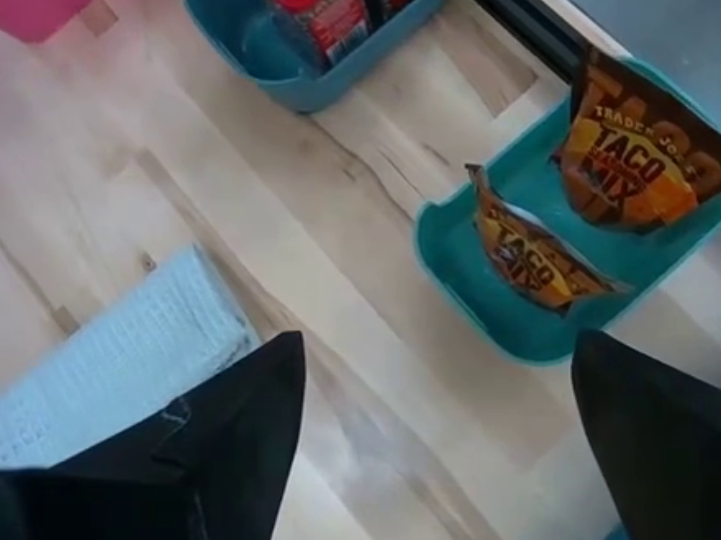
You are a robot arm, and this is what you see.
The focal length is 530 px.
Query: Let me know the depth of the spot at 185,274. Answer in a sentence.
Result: In camera coordinates, the spot at 185,274 has a depth of 323 millimeters.
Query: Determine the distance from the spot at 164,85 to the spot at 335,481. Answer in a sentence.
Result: The distance of the spot at 164,85 from the spot at 335,481 is about 289 millimeters.
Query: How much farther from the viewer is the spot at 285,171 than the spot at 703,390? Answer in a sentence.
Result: Depth-wise, the spot at 285,171 exceeds the spot at 703,390 by 278 millimeters.
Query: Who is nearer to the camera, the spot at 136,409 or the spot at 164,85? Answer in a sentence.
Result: Comparing the spot at 136,409 with the spot at 164,85, the nearer to the camera is the spot at 136,409.
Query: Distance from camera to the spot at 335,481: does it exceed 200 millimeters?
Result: yes
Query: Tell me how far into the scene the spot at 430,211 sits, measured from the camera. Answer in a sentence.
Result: From the viewpoint of this photo, the spot at 430,211 is 276 millimeters away.
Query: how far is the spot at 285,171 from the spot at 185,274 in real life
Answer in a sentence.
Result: The 3D distance between the spot at 185,274 and the spot at 285,171 comes to 91 millimeters.
